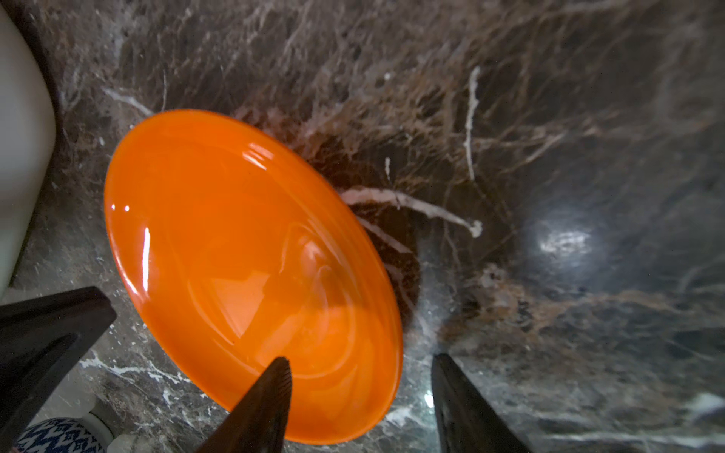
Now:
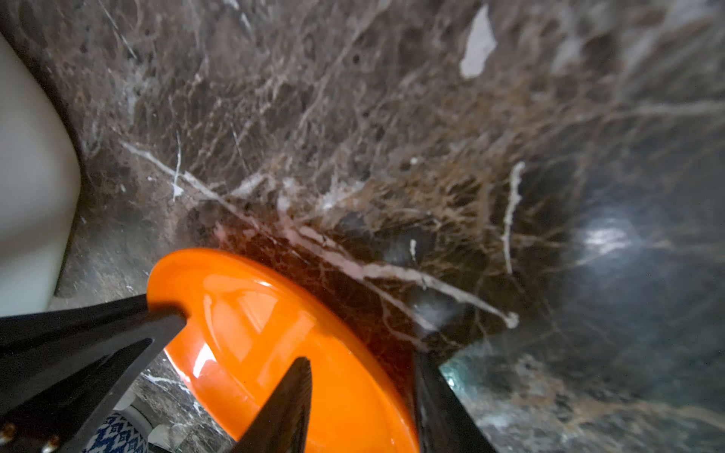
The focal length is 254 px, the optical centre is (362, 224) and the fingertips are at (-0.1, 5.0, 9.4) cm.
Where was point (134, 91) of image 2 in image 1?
[121, 32]
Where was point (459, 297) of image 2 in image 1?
[429, 212]
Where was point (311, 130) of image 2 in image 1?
[294, 55]
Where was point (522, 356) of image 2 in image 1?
[486, 266]
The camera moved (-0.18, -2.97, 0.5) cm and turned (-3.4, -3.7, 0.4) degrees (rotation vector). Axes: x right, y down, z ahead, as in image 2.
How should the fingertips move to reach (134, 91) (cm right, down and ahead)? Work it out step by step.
Same point in image 1: (121, 32)
Lens distortion: small
Without the rotation = (121, 32) rotated by (3.4, 3.7, -0.4) degrees = (139, 21)
Parallax in y = 21 - 91 = -70 px
Pixels from centre = 21 - 224 = -203 px
Depth = (focal length * move down - pixels from centre * move ahead) / parallax = (254 * (-2.97) - (-203) * 0.5) / (-70) = (-754.38 - (-101.5)) / (-70) = -652.88 / (-70) = 9.3 cm
Right of the camera ≈ -8.4 cm
Down from the camera ≈ -4.6 cm
Offset = (right, down, depth) - fingertips = (-8.4, -4.6, 9.3) - (-0.1, 5.0, 9.4) = (-8.3, -9.6, -0.1) cm
Between the fingers? no
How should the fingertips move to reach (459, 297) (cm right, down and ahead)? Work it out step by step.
Same point in image 1: (429, 212)
Lens distortion: small
Without the rotation = (429, 212) rotated by (3.4, 3.7, -0.4) degrees = (447, 196)
Parallax in y = 196 - 297 = -101 px
Pixels from centre = 196 - 224 = -28 px
Depth = (focal length * move down - pixels from centre * move ahead) / parallax = (254 * (-2.97) - (-28) * 0.5) / (-101) = (-754.38 - (-14)) / (-101) = -740.38 / (-101) = 7.3 cm
Right of the camera = (x - centre x) * depth / focal length = (459 - 362) * 7.3 / 254 = 2.8 cm
Down from the camera = (y - centre y) * depth / focal length = (297 - 224) * 7.3 / 254 = 2.1 cm
Offset = (right, down, depth) - fingertips = (2.8, 2.1, 7.3) - (-0.1, 5.0, 9.4) = (2.9, -2.9, -2.1) cm
Between the fingers? no
